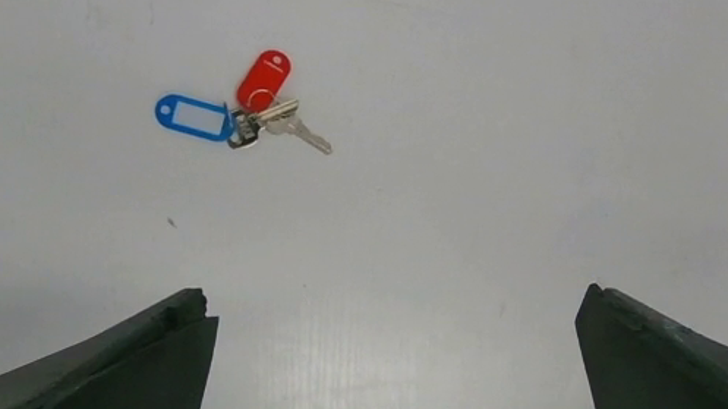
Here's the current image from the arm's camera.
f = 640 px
if the hand moves 0.3 meters straight ahead, does it still fall short of the red key at pixel column 265, row 78
Write 1 for yes and 0 for no.
0
Estimate how far the red key at pixel column 265, row 78 sits to the left or right of the gripper tips.
0.094 meters left.
